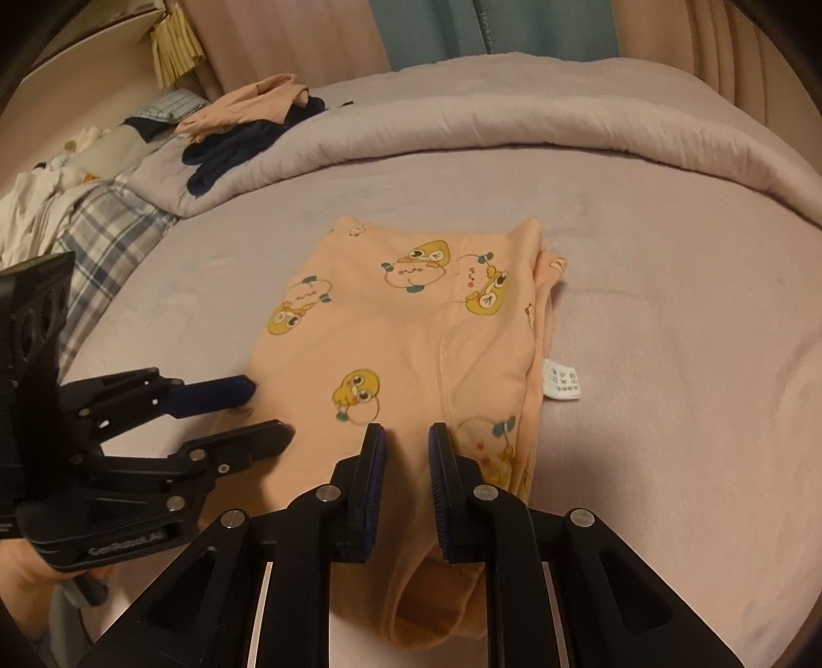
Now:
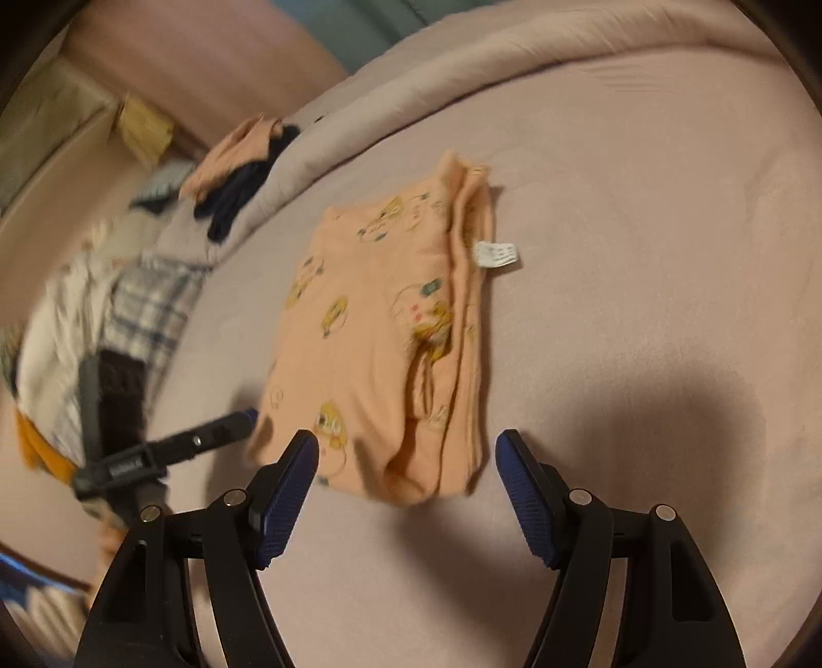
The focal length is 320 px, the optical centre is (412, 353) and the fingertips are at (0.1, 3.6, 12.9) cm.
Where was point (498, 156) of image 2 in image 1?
[562, 240]
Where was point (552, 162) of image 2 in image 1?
[619, 274]
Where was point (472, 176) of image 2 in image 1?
[553, 269]
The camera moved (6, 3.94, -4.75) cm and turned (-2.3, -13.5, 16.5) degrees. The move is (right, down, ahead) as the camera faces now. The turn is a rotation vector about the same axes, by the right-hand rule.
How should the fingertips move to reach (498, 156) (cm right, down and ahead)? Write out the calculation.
In image 1: (562, 240)
Lens distortion: noticeable, but triangulation still works here
With the camera's turn undone = (562, 240) rotated by (2.3, 13.5, -16.5) degrees = (621, 152)
Parallax in x = 621 - 498 = 123 px
Pixels from centre = 621 - 412 = 209 px
Depth = (focal length * move right - pixels from centre * move ahead) / parallax = (320 * 6 - 209 * (-4.75)) / 123 = (1920 - (-992.75)) / 123 = 2912.75 / 123 = 23.7 cm
Right of the camera ≈ 7.6 cm
Down from the camera ≈ -17.4 cm
Offset = (right, down, depth) - fingertips = (7.6, -17.4, 23.7) - (0.1, 3.6, 12.9) = (7.5, -21.0, 10.8) cm
Would the fingertips close on that exact spot? no
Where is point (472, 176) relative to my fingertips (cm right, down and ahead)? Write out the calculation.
In image 1: (553, 269)
Lens distortion: noticeable, but triangulation still works here
With the camera's turn undone = (553, 269) rotated by (2.3, 13.5, -16.5) degrees = (619, 188)
Parallax in x = 619 - 472 = 147 px
Pixels from centre = 619 - 412 = 207 px
Depth = (focal length * move right - pixels from centre * move ahead) / parallax = (320 * 6 - 207 * (-4.75)) / 147 = (1920 - (-983.25)) / 147 = 2903.25 / 147 = 19.8 cm
Right of the camera ≈ 4.2 cm
Down from the camera ≈ -12.6 cm
Offset = (right, down, depth) - fingertips = (4.2, -12.6, 19.8) - (0.1, 3.6, 12.9) = (4.1, -16.2, 6.9) cm
Would the fingertips close on that exact spot? no
